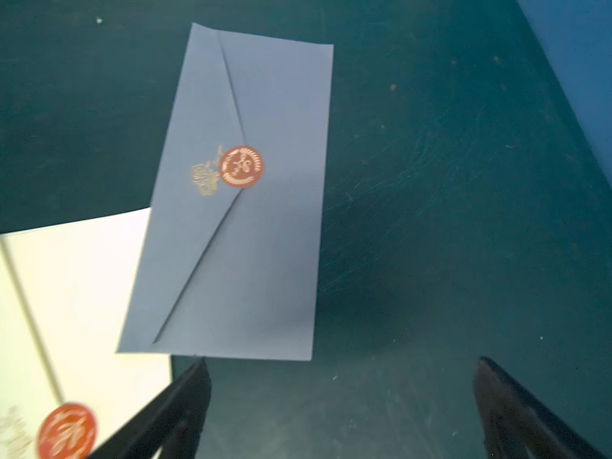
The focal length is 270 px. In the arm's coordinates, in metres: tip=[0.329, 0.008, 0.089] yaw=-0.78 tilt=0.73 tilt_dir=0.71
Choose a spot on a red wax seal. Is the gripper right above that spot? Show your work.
Red wax seal: at (69, 427)
Where the gripper would land: (327, 347)
Gap right in the image ~ -0.144 m
Gap up in the image ~ -0.039 m
Image right, in the arm's axes = (cos(yaw), sin(yaw)) = (cos(-0.78), sin(-0.78)) = (0.711, -0.703)
Image up, in the arm's axes = (-sin(yaw), cos(yaw)) = (0.703, 0.711)
Move = gap right * image right + gap up * image up = -0.144 * (0.711, -0.703) + (-0.039) * (0.703, 0.711) = (-0.130, 0.074) m
Goal = tip + move = (0.329, 0.008) + (-0.130, 0.074) = (0.199, 0.082) m
Length of the move = sqrt((-0.130)**2 + 0.074**2) = 0.150 m
Lined up (within 0.02 m)? 0.150 >= 0.02, so no
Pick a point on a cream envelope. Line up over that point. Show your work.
Cream envelope: at (45, 287)
Where the gripper would land: (327, 347)
Gap right in the image ~ -0.177 m
Gap up in the image ~ 0.033 m
Image right, in the arm's axes = (cos(yaw), sin(yaw)) = (cos(-0.78), sin(-0.78)) = (0.711, -0.703)
Image up, in the arm's axes = (-sin(yaw), cos(yaw)) = (0.703, 0.711)
Move = gap right * image right + gap up * image up = -0.177 * (0.711, -0.703) + 0.033 * (0.703, 0.711) = (-0.103, 0.148) m
Goal = tip + move = (0.329, 0.008) + (-0.103, 0.148) = (0.226, 0.156) m
Length of the move = sqrt((-0.103)**2 + 0.148**2) = 0.180 m
Lined up already (within 0.02 m)? 0.180 >= 0.02, so no
